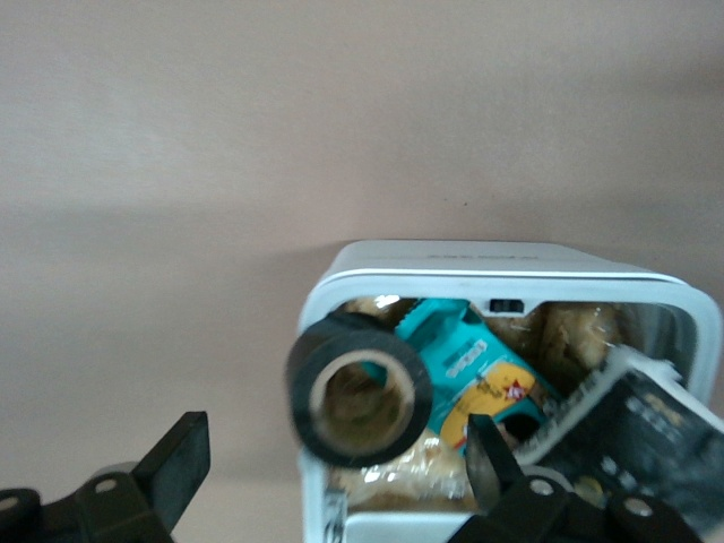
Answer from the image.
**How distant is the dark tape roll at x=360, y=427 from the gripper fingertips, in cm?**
1.6 centimeters.

